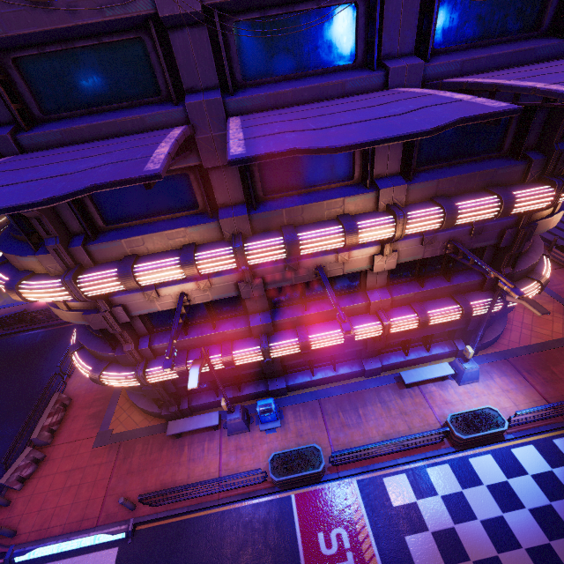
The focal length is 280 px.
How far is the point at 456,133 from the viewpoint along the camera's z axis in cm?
883

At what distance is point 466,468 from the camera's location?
1138 cm

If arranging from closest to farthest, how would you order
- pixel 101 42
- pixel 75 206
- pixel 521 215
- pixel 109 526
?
pixel 101 42 < pixel 75 206 < pixel 521 215 < pixel 109 526

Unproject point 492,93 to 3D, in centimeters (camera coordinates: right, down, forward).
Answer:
(413, -370, 554)

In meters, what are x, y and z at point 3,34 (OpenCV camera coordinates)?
(-5.59, -4.96, 5.66)

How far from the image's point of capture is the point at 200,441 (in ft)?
44.1

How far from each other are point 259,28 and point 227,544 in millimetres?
16344

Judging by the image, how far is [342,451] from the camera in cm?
1113

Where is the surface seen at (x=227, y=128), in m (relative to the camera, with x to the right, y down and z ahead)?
(-1.00, -2.83, 5.20)

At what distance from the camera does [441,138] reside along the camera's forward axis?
8859 millimetres

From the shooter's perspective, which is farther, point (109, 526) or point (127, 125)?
point (109, 526)

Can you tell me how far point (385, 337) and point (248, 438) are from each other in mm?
7970

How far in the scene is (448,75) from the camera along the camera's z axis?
7.23 m

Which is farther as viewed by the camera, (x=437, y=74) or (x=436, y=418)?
(x=436, y=418)

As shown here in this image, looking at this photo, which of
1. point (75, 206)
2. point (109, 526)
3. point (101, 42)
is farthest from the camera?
point (109, 526)

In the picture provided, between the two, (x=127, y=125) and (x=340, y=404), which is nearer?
(x=127, y=125)

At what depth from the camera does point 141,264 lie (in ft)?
27.7

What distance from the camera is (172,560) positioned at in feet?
34.1

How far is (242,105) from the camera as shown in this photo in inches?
274

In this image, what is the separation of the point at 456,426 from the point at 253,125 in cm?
1356

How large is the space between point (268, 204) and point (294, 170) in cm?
133

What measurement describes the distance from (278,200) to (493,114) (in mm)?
5940

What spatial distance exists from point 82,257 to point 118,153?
208 inches
